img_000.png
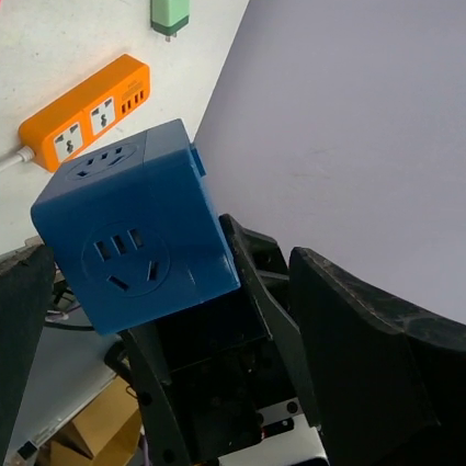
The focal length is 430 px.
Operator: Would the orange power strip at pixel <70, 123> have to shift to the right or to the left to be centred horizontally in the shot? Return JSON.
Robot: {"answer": "right"}
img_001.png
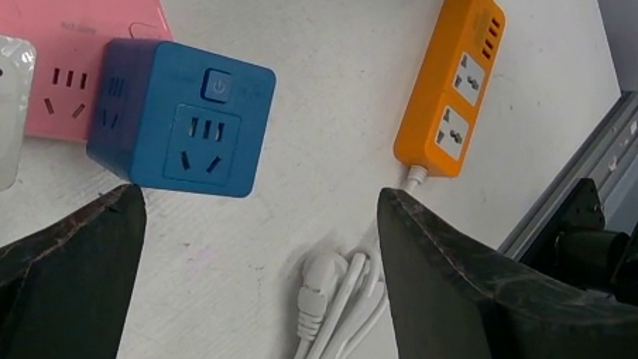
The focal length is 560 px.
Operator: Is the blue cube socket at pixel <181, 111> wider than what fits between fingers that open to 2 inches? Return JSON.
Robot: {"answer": true}
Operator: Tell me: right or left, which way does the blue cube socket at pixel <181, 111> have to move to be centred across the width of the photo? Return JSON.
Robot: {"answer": "right"}
